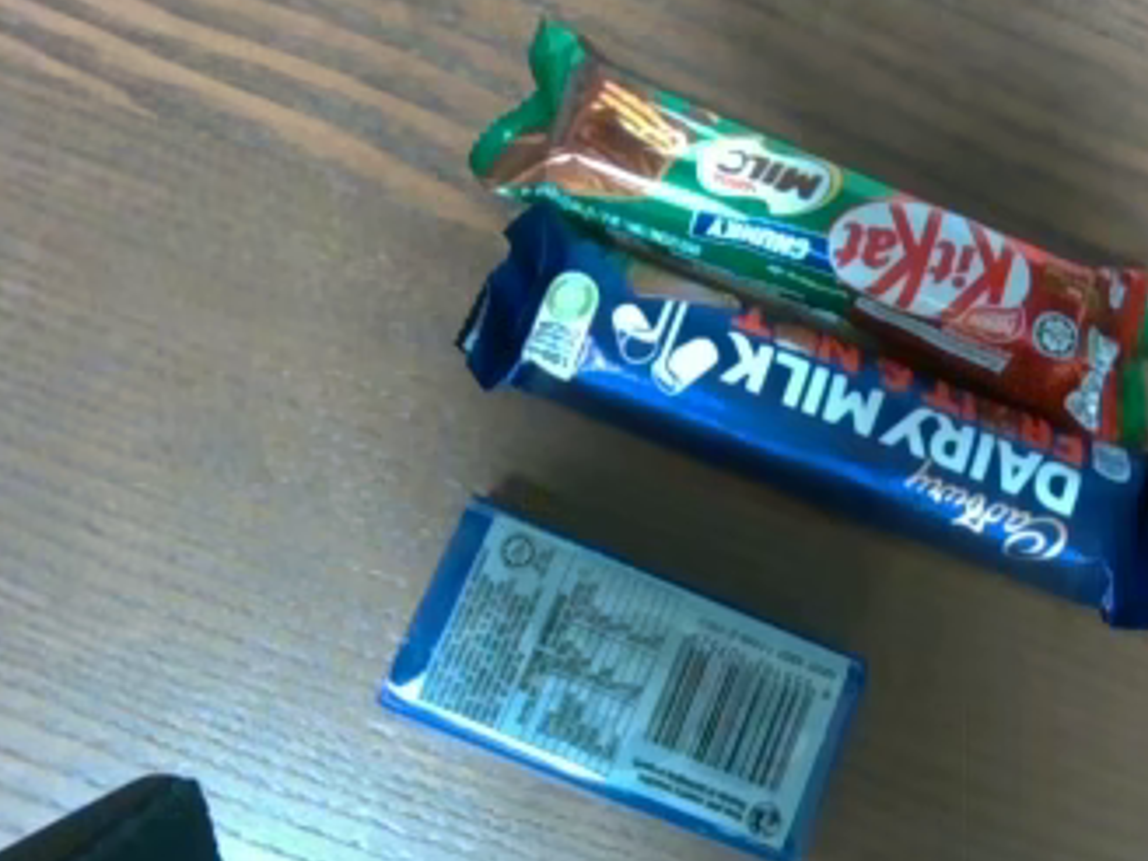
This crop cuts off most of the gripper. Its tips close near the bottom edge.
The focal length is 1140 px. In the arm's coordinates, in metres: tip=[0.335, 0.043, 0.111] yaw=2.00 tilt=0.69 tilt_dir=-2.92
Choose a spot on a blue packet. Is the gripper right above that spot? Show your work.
Blue packet: pixel (572, 663)
Spot straight below the gripper: (617, 766)
Error right in the picture ≈ -0.008 m
Error up in the picture ≈ 0.018 m
Picture right, in the arm's axes = (cos(yaw), sin(yaw)) = (cos(2.00), sin(2.00)) = (-0.416, 0.909)
Picture up, in the arm's axes = (-sin(yaw), cos(yaw)) = (-0.909, -0.416)
Move = error right × picture right + error up × picture up = -0.008 × (-0.416, 0.909) + 0.018 × (-0.909, -0.416) = (-0.013, -0.015) m
Target = tip + move = (0.335, 0.043) + (-0.013, -0.015) = (0.322, 0.028) m
Length of the move = √((-0.013)² + (-0.015)²) = 0.01985 m
Lined up (within 0.02 m)? 0.01985 < 0.02, so yes
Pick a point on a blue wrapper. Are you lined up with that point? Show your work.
Blue wrapper: pixel (614, 337)
Spot straight below the gripper: (617, 766)
Error right in the picture ≈ -0.002 m
Error up in the picture ≈ 0.077 m
Picture right, in the arm's axes = (cos(yaw), sin(yaw)) = (cos(2.00), sin(2.00)) = (-0.416, 0.909)
Picture up, in the arm's axes = (-sin(yaw), cos(yaw)) = (-0.909, -0.416)
Move = error right × picture right + error up × picture up = -0.002 × (-0.416, 0.909) + 0.077 × (-0.909, -0.416) = (-0.069, -0.034) m
Target = tip + move = (0.335, 0.043) + (-0.069, -0.034) = (0.266, 0.009) m
Length of the move = √((-0.069)² + (-0.034)²) = 0.077 m
Lined up (within 0.02 m)? 0.077 ≥ 0.02, so no
